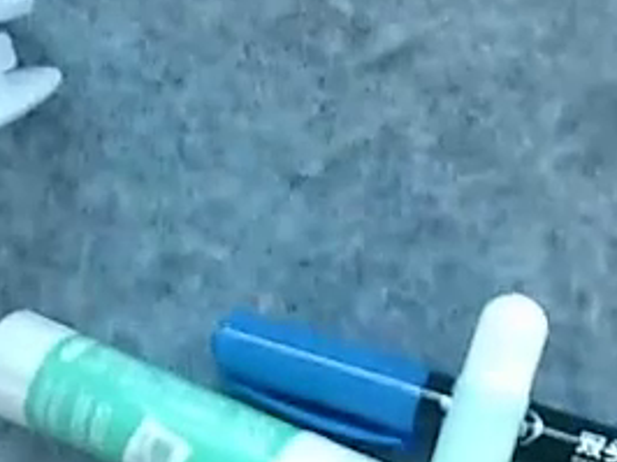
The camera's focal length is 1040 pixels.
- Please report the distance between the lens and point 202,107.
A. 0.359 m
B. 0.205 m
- B
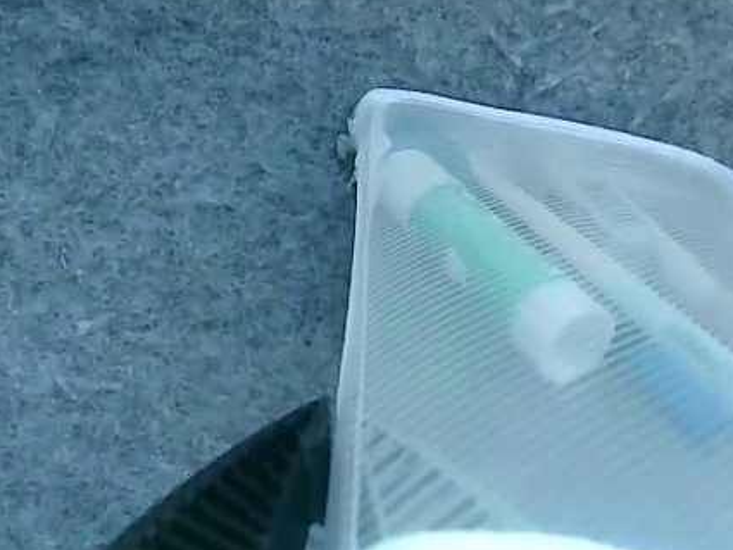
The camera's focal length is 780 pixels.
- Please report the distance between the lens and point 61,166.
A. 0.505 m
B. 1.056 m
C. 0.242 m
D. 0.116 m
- C
